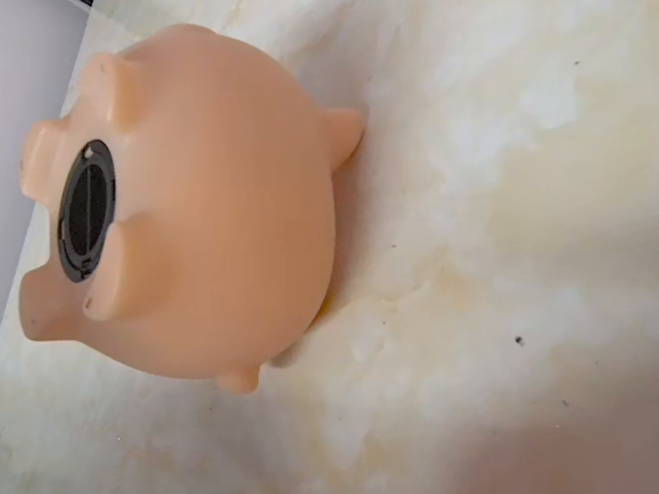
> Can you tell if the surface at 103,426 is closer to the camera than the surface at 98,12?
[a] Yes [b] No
a
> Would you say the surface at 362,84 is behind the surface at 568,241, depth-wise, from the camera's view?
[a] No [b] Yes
b
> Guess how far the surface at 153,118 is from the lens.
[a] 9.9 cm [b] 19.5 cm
b
